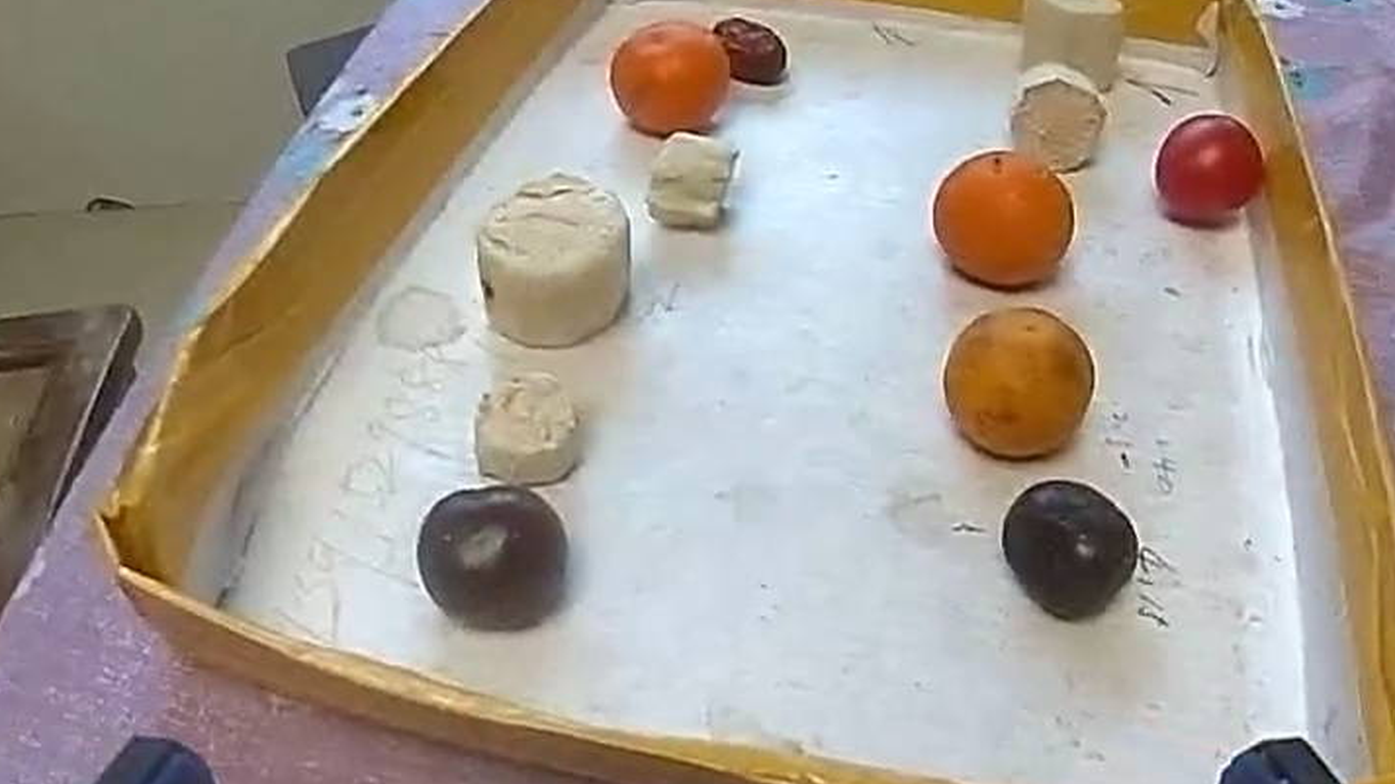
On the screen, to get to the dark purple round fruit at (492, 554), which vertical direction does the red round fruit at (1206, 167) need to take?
down
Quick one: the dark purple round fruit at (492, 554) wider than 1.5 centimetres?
yes
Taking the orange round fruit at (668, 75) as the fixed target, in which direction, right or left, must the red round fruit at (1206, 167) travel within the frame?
left
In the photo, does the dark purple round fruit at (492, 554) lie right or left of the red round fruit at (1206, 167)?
left
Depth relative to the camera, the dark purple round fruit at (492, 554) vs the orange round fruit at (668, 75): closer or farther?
closer
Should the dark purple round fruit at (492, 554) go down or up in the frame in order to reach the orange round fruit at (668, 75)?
up
